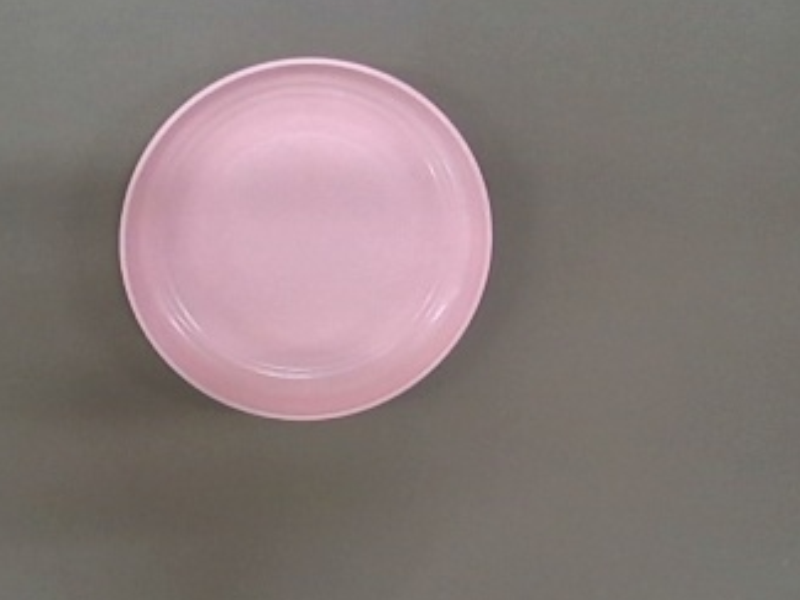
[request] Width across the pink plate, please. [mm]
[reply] 199
